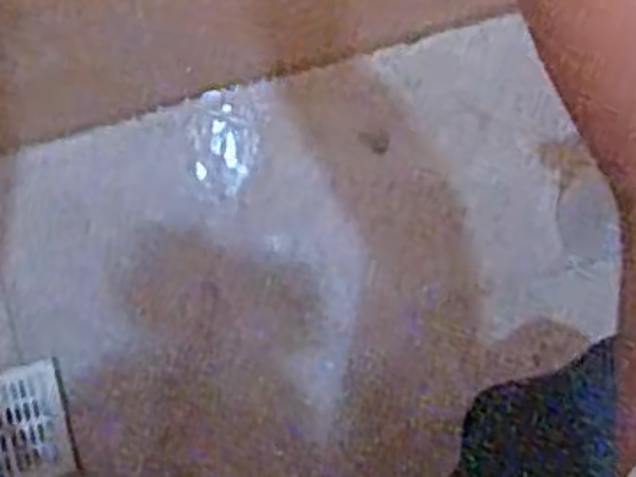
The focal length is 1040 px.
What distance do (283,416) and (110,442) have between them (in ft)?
0.47

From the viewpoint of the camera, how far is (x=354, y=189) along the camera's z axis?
0.90 metres

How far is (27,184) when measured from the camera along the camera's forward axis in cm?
87.6

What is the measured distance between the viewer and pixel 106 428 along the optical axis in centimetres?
84.5

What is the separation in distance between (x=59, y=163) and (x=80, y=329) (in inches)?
5.65

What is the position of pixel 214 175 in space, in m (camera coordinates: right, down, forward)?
(-0.088, -0.054, 0.885)

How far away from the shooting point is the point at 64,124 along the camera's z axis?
883 mm

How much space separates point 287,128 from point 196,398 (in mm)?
243

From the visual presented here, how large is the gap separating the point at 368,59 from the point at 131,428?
37.3cm

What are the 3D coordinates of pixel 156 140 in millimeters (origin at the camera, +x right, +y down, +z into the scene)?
(-139, -84, 886)

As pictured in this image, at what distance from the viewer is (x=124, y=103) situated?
0.88 metres

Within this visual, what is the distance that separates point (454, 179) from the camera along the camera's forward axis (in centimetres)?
88.8

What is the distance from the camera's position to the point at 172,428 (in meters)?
0.85

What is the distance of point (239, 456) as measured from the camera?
842mm

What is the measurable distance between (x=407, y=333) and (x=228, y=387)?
0.16 metres

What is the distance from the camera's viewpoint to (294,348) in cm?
86.7

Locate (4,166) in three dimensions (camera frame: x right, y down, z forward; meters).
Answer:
(-0.268, -0.061, 0.877)

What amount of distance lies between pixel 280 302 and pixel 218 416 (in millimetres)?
107
